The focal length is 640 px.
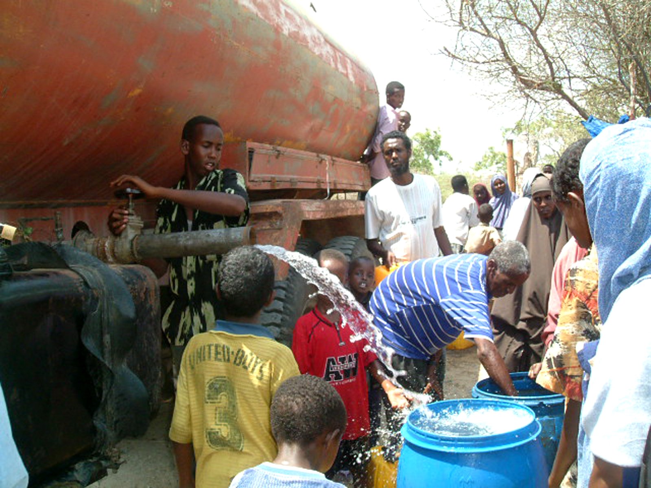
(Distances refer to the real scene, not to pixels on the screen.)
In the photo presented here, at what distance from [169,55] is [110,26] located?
39 cm

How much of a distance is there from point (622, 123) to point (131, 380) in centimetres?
150

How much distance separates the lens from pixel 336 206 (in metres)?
4.64

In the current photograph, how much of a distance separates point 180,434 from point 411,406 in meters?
1.18

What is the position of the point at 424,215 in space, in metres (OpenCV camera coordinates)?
(0.72, -0.21, 4.62)

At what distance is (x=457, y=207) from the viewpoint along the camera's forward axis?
26.2ft

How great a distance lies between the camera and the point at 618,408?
1.11 meters

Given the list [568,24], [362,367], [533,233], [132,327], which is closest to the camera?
[132,327]

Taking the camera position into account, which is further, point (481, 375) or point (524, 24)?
point (524, 24)

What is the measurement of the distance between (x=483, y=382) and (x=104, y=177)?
197 cm

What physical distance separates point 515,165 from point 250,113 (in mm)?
9989

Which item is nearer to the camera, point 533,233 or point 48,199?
point 48,199

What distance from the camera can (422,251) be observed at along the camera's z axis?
15.1 ft

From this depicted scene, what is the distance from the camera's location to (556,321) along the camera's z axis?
318 cm

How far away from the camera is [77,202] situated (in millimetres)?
2941

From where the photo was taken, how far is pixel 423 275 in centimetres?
299

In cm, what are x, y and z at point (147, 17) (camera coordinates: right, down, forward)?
(-72, -91, 256)

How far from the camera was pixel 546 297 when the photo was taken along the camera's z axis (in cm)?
378

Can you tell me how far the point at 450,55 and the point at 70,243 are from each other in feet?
21.8

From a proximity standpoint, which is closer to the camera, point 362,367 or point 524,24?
point 362,367

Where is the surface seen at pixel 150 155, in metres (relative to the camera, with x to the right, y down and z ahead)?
(-0.84, -0.43, 3.06)

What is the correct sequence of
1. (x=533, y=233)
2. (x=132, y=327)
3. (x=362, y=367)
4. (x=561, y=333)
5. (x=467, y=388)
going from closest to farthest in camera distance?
(x=132, y=327), (x=561, y=333), (x=362, y=367), (x=533, y=233), (x=467, y=388)

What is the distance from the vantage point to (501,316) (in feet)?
12.7
